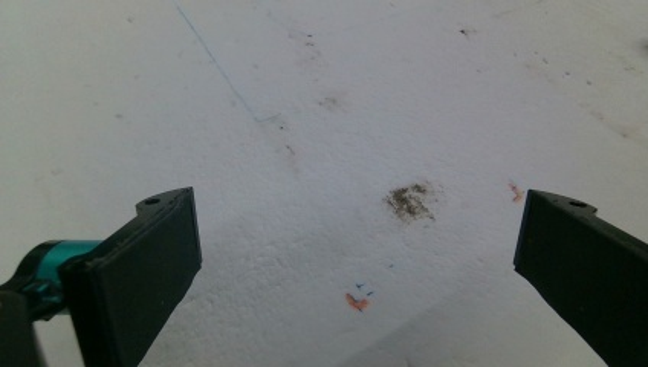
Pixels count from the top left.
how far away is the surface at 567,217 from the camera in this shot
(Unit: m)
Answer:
The surface at 567,217 sits about 0.078 m away.
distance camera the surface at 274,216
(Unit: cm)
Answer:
Somewhere near 15.0 cm.
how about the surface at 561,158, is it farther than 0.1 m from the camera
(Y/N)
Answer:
Y
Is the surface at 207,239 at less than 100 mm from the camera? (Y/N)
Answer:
N
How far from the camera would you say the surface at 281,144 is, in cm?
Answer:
Looks like 17.3 cm.
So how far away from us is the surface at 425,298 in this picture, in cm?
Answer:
13.4 cm, roughly.
